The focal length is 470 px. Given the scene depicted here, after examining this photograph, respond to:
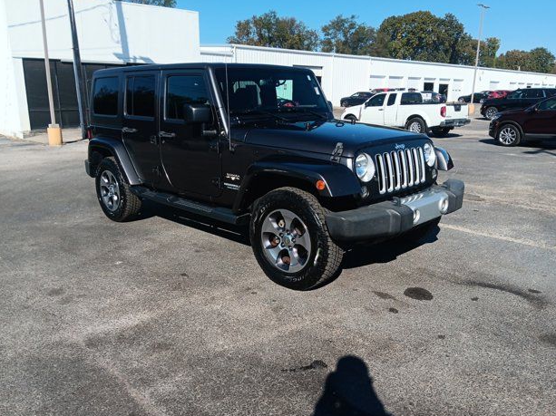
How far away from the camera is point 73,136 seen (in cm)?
1873

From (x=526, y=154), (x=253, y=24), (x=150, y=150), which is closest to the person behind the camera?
(x=150, y=150)

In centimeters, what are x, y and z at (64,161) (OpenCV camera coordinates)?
(-572, -124, 1255)

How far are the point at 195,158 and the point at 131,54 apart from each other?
18920 mm

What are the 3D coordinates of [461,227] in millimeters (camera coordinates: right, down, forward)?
(2446, 266, 6295)

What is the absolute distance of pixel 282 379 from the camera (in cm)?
294

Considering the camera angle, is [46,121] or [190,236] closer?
[190,236]

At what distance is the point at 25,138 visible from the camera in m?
18.9

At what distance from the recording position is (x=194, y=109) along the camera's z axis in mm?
4428

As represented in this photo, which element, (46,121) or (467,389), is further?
(46,121)

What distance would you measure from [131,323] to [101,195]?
3.50 m

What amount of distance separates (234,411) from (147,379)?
2.13ft

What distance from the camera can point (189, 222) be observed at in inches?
256

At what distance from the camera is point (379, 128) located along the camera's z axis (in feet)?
16.0

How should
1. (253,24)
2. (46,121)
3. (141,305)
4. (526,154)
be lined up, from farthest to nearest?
(253,24) > (46,121) > (526,154) > (141,305)

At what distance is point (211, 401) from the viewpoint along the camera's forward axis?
273cm

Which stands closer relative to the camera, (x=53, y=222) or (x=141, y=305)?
(x=141, y=305)

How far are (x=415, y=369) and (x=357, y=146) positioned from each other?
72.9 inches

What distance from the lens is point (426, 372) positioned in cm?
301

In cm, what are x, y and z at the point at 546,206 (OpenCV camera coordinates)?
(424, -3, 746)

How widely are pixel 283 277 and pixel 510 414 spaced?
6.93ft

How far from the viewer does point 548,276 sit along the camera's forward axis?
4648 millimetres

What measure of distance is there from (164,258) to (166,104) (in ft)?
5.74
